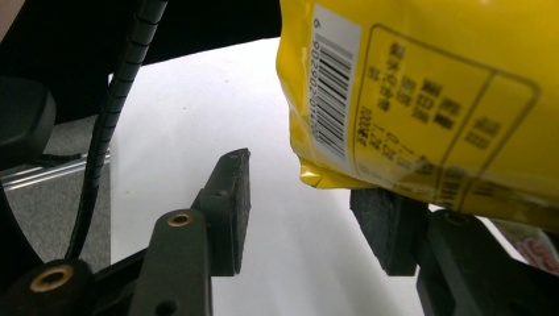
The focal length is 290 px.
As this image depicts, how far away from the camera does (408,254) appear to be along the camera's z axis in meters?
0.08

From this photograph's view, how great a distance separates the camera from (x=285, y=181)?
0.22m

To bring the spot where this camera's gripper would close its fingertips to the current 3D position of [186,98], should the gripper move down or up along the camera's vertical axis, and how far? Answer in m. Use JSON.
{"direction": "up", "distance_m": 0.066}

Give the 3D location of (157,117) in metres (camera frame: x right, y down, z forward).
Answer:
(-0.113, -0.037, 0.266)

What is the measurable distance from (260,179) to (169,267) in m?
0.16

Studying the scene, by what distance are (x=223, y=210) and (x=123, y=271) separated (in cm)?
2.7

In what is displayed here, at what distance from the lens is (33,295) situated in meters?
0.05

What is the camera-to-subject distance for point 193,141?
24.6 cm

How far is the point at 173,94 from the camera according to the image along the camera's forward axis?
287 millimetres

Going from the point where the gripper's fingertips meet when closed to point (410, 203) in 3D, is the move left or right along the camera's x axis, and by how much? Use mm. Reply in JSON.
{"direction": "right", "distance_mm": 25}

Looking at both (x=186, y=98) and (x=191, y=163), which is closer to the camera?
(x=191, y=163)

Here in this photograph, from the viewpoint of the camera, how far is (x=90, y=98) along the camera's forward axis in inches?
41.57

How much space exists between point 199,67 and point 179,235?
283mm

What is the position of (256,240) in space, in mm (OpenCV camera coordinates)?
(-15, 54, 188)

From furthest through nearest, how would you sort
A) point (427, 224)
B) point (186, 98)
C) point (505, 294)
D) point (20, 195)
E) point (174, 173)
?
point (20, 195) > point (186, 98) > point (174, 173) > point (427, 224) > point (505, 294)

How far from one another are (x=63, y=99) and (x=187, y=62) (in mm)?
984

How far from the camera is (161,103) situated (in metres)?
0.28

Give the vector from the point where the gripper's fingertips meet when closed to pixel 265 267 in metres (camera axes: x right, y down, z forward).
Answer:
(-0.017, 0.061, 0.064)

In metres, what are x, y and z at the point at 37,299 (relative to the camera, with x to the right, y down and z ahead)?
(-0.044, 0.026, 0.052)

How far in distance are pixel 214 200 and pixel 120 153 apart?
7.95 inches

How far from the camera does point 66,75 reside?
97.0 centimetres

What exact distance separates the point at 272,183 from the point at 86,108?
114.7 centimetres

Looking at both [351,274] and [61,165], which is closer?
[351,274]

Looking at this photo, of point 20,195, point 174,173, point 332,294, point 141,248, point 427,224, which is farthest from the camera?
point 20,195

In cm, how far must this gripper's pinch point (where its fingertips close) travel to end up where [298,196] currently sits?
9.8

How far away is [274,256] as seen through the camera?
18.1cm
